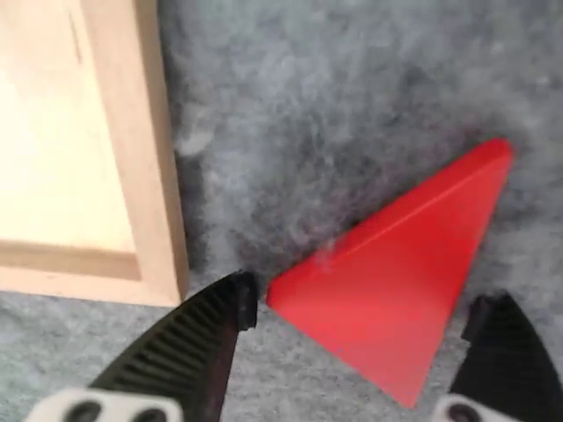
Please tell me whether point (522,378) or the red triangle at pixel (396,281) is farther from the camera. red triangle at pixel (396,281)
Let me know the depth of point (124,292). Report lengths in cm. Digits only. 12.1
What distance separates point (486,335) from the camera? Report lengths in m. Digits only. 0.096
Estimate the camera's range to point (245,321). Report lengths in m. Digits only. 0.119
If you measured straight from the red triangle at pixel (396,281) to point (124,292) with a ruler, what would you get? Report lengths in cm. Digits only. 8.0
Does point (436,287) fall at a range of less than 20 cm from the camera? yep
